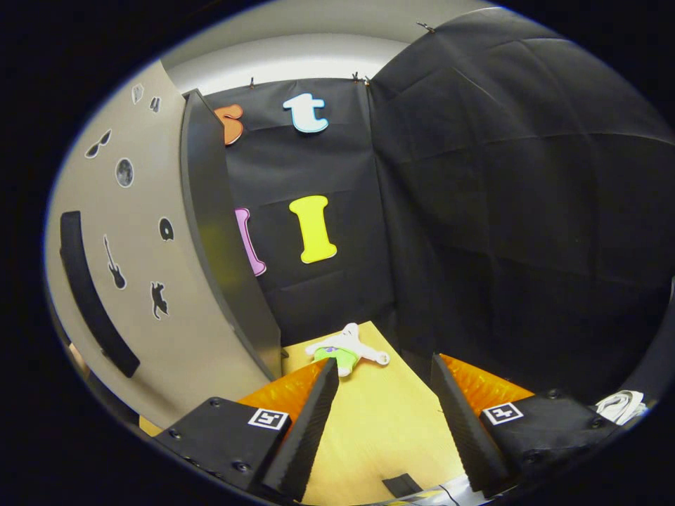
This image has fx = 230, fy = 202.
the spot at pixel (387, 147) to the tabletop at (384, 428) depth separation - 0.45 m
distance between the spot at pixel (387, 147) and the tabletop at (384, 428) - 1.08 m
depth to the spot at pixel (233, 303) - 0.43 m
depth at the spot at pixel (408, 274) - 0.97 m
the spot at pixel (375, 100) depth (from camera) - 0.79 m
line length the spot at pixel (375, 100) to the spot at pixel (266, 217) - 0.76 m
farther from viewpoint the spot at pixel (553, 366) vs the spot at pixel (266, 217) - the spot at pixel (266, 217)
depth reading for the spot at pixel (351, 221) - 0.97 m
